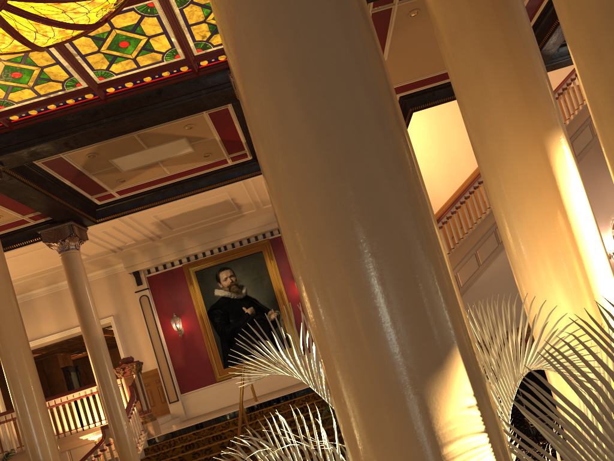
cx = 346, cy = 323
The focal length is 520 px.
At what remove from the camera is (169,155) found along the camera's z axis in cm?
907

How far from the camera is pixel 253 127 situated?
3.82ft

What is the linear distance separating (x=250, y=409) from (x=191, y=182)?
4.72 m

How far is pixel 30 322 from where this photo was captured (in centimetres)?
1472

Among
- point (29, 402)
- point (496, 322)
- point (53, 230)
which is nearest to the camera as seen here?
point (29, 402)

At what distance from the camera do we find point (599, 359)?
1293 mm

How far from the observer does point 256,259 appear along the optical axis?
14.8 m

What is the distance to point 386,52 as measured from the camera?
795 cm

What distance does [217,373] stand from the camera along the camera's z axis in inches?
572

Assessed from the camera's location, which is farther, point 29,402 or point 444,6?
point 29,402

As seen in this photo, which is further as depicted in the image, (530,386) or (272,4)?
(530,386)

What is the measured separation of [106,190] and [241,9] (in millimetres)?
9695

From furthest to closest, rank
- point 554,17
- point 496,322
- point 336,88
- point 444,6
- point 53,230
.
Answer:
point 496,322 > point 53,230 > point 554,17 > point 444,6 > point 336,88

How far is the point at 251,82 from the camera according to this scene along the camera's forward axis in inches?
44.3

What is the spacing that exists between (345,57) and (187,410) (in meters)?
14.4

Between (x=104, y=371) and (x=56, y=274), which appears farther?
(x=56, y=274)

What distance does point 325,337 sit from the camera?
3.65 feet

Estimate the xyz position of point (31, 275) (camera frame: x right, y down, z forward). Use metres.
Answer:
(-8.11, -1.23, 13.33)

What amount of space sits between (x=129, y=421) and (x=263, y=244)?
642cm

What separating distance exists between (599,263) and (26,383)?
680 centimetres

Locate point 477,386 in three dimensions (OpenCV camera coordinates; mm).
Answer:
(273, 131, 1093)

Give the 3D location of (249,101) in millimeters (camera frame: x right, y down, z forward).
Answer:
(-225, -489, 1151)

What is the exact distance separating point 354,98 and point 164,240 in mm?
13954
